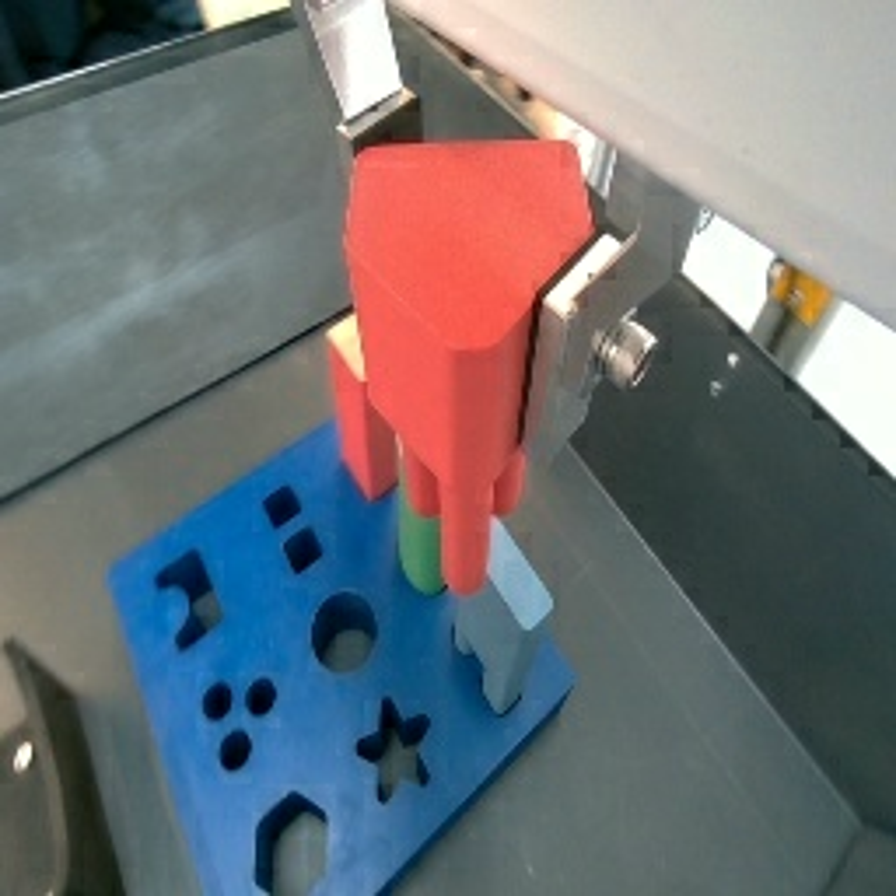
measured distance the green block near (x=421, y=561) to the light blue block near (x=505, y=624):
8.8 cm
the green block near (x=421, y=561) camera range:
35.0 cm
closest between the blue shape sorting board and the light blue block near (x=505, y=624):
the light blue block
